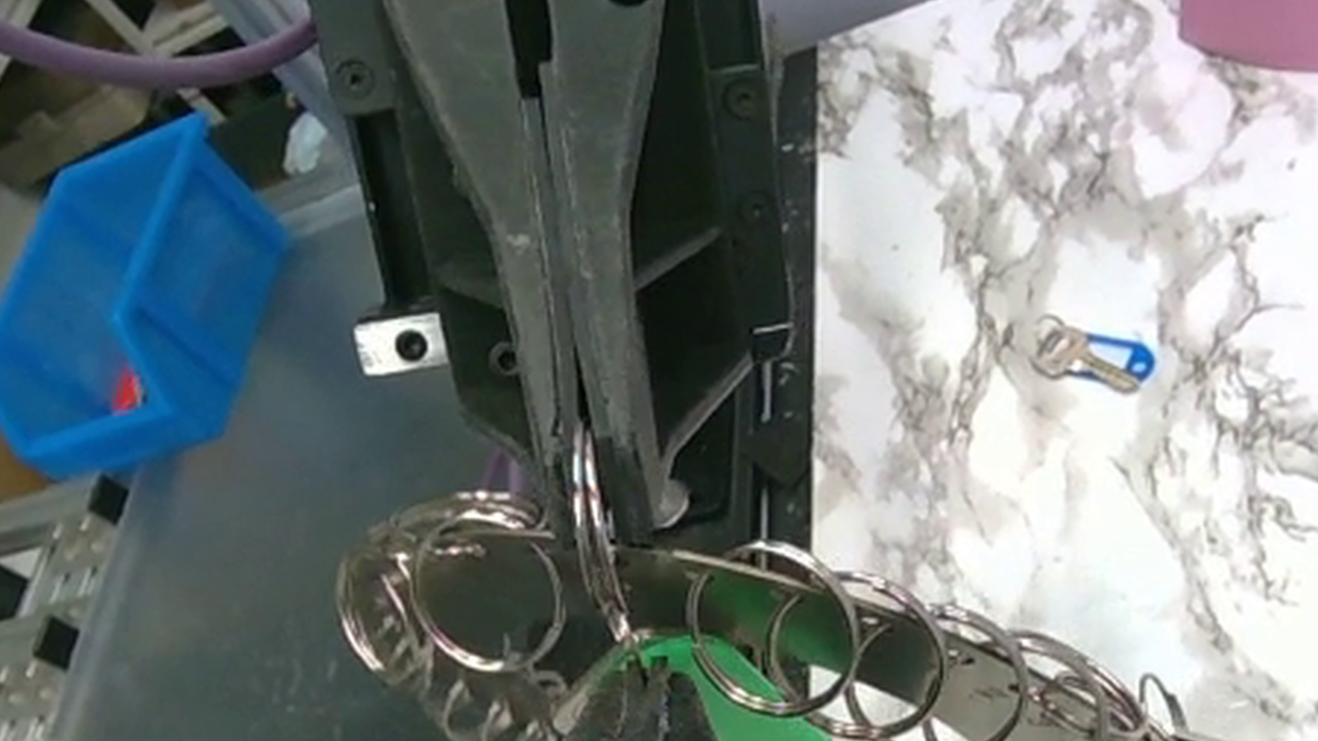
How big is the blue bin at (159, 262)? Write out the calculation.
Actual span ≈ 26.7 cm
Edge pixels: (58, 479), (211, 150)
Span in the image = √((211 - 58)² + (479 - 150)²) = 363 px
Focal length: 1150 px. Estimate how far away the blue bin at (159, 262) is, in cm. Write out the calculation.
Distance from the camera = focal length × actual span / span in the image = 1150 × 26.7 / 363 = 84.6 cm
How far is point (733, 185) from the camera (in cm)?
19.5
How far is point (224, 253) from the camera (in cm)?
85.2
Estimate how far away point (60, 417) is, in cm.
84.6
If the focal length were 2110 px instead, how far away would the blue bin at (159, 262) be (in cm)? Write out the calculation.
Distance from the camera = focal length × actual span / span in the image = 2110 × 26.7 / 363 = 155.2 cm
